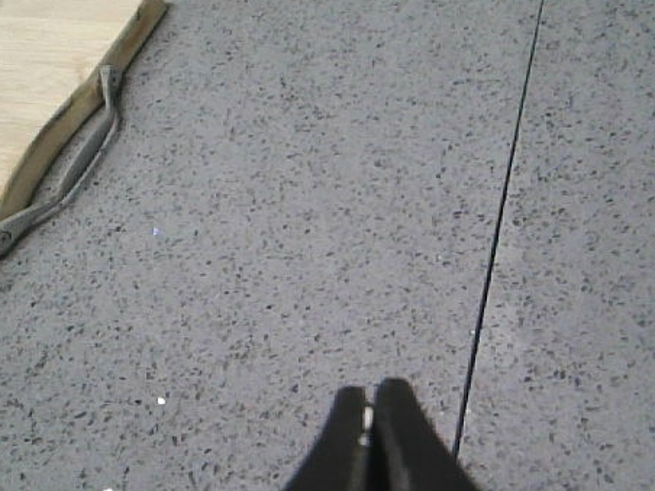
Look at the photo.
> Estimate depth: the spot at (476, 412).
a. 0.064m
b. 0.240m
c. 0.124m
b.
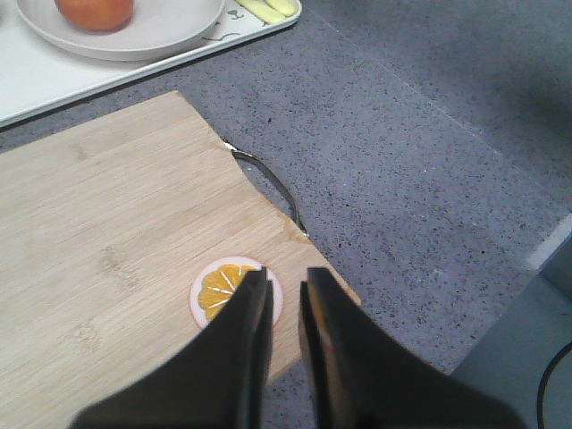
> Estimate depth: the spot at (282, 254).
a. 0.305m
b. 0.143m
a.
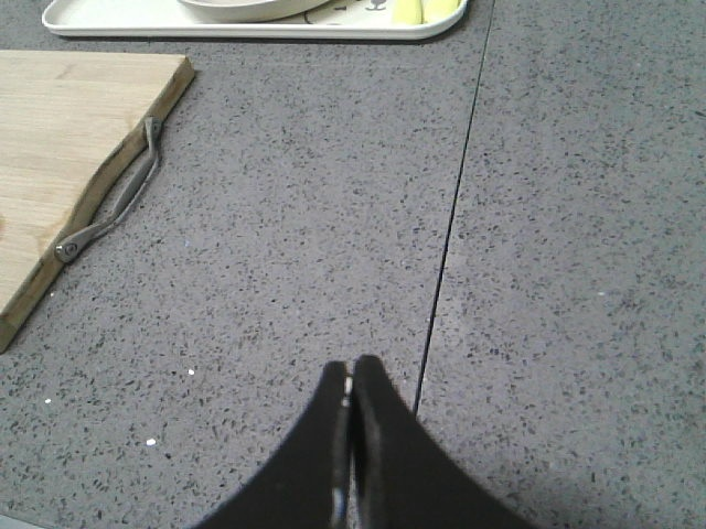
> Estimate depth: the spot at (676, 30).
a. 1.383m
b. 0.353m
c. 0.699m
b.
